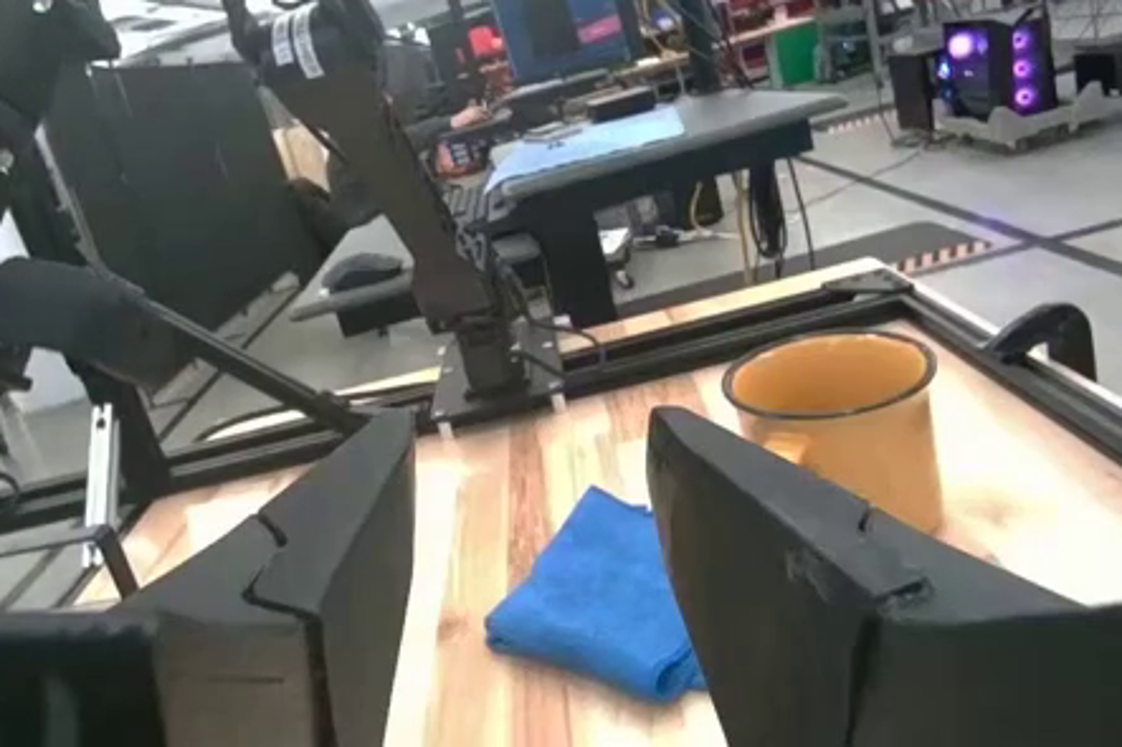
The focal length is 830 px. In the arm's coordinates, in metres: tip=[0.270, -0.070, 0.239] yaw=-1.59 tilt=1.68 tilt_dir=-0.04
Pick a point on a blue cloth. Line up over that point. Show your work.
Blue cloth: at (588, 619)
Going straight down, the gripper lands: below the image
Offset right in the image ≈ 0.010 m
Offset up in the image ≈ 0.288 m
Image right, in the arm's axes = (cos(yaw), sin(yaw)) = (cos(-1.59), sin(-1.59)) = (-0.019, -1.000)
Image up, in the arm's axes = (-sin(yaw), cos(yaw)) = (1.000, -0.019)
Move = offset right × image right + offset up × image up = 0.010 × (-0.019, -1.000) + 0.288 × (1.000, -0.019) = (0.288, -0.015) m
Target = tip + move = (0.270, -0.070) + (0.288, -0.015) = (0.558, -0.085) m
Length of the move = √(0.288² + (-0.015)²) = 0.288 m
Lined up to begin with (within 0.02 m)? 0.288 ≥ 0.02, so no
